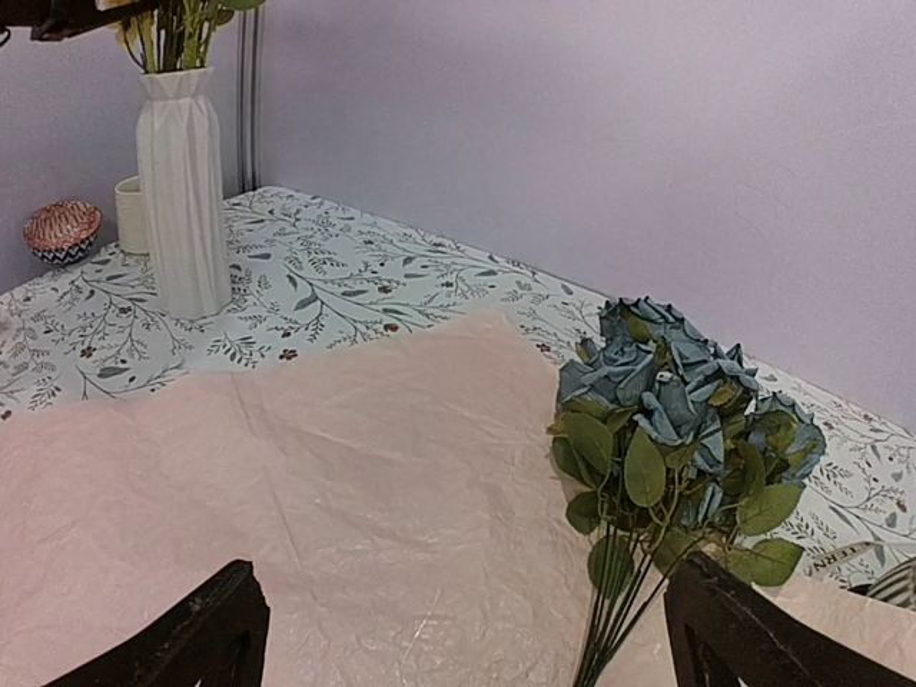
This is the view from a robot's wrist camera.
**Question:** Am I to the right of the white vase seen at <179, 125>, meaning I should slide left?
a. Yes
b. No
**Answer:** a. Yes

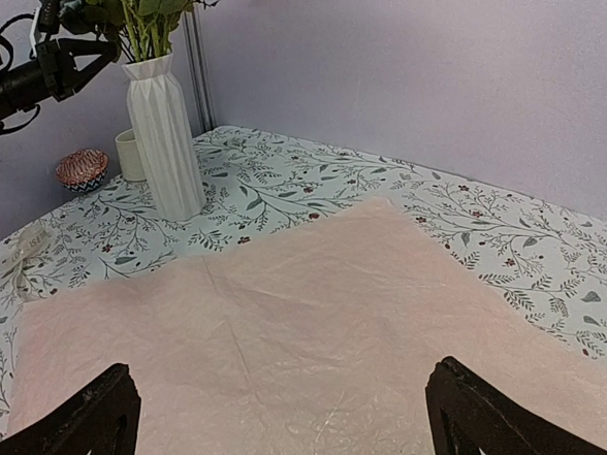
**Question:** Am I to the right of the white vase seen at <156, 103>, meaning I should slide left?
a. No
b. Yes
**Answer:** b. Yes

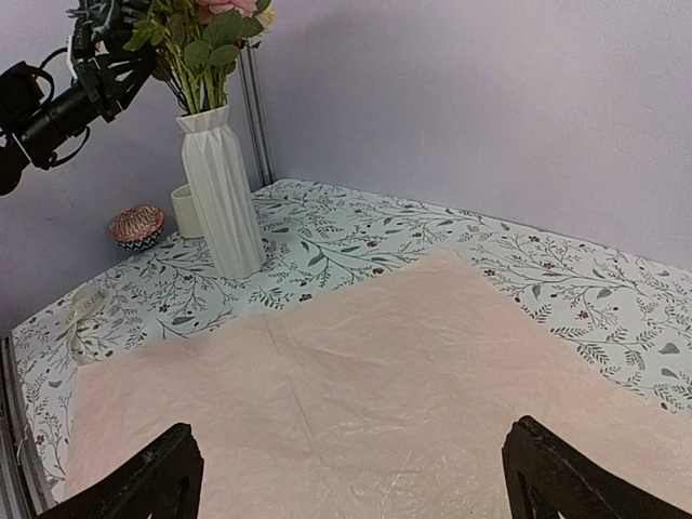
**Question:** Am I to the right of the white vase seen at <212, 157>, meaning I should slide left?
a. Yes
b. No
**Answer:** a. Yes

